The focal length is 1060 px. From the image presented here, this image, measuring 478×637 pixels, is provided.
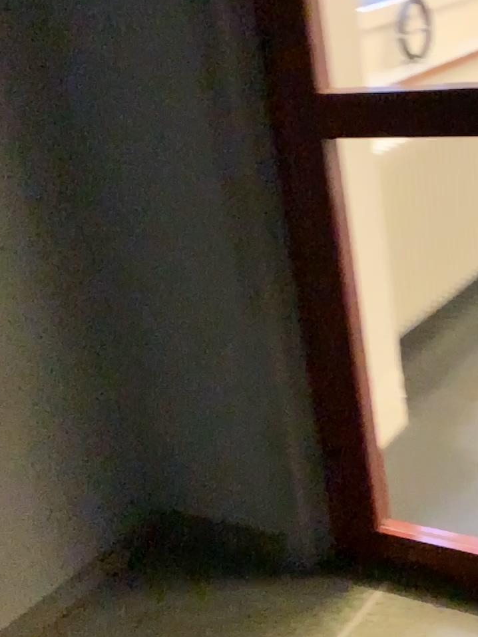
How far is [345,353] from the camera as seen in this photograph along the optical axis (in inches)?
88.6

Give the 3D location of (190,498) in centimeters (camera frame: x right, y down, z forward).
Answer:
(-12, 44, 261)

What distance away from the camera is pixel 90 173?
2408 millimetres

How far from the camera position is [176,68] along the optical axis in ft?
7.05

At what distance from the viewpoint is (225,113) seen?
213 centimetres

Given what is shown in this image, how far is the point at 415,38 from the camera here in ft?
13.4

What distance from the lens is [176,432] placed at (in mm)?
2560

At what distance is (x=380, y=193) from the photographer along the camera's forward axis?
3320 millimetres

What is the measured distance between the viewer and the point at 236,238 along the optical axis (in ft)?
7.22

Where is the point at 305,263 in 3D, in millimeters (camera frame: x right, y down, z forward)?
(137, -114, 2180)

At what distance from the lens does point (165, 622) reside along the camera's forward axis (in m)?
2.37

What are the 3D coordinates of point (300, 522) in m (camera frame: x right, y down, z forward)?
(0.14, 0.47, 2.44)
